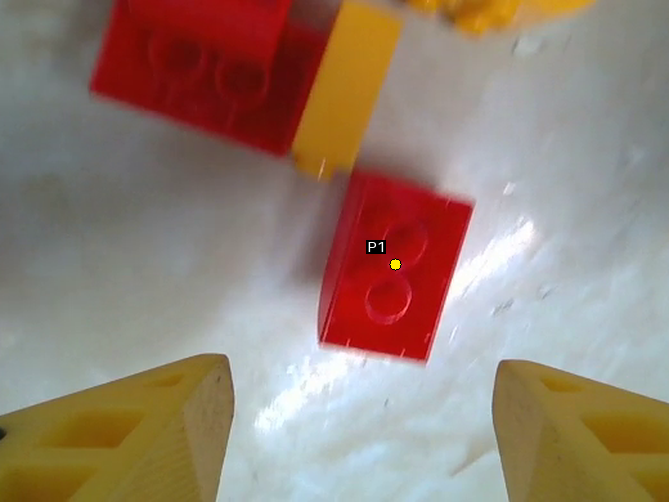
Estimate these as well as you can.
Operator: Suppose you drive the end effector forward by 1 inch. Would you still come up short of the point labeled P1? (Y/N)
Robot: Y.
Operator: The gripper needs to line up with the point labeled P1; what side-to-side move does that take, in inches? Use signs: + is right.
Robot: 0.3
